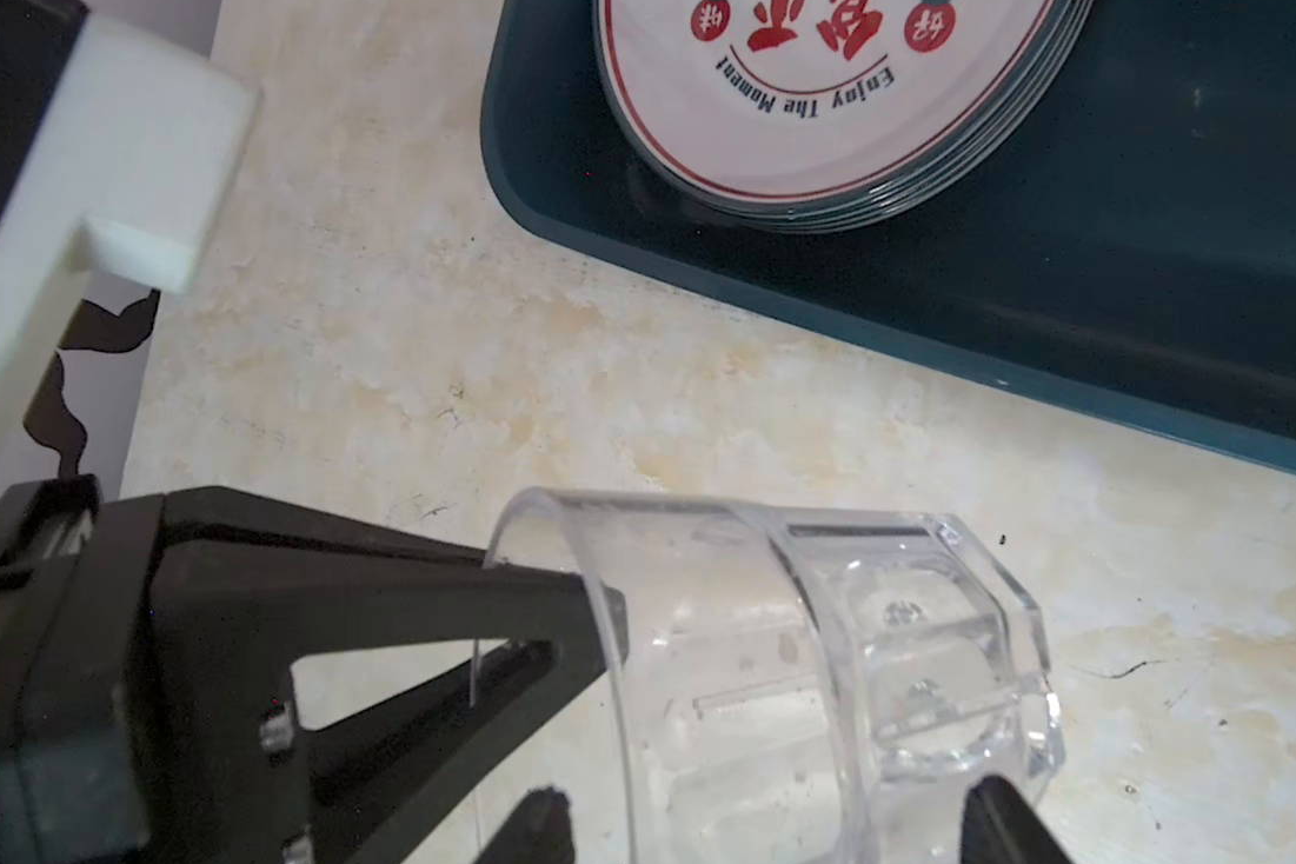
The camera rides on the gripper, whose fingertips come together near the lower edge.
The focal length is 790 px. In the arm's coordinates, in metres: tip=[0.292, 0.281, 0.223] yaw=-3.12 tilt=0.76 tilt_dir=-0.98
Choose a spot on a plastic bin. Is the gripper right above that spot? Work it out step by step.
Plastic bin: pixel (1256, 253)
Spot straight below the gripper: (1032, 612)
Gap right in the picture ≈ 0.077 m
Gap up in the picture ≈ 0.109 m
Picture right, in the arm's axes = (cos(yaw), sin(yaw)) = (cos(-3.12), sin(-3.12)) = (-1.000, -0.022)
Picture up, in the arm's axes = (-sin(yaw), cos(yaw)) = (0.022, -1.000)
Move = gap right * picture right + gap up * picture up = 0.077 * (-1.000, -0.022) + 0.109 * (0.022, -1.000) = (-0.075, -0.111) m
Goal = tip + move = (0.292, 0.281) + (-0.075, -0.111) = (0.217, 0.170) m
Distance to move = sqrt((-0.075)^2 + (-0.111)^2) = 0.134 m
Lined up (within 0.02 m)? 0.134 >= 0.02, so no
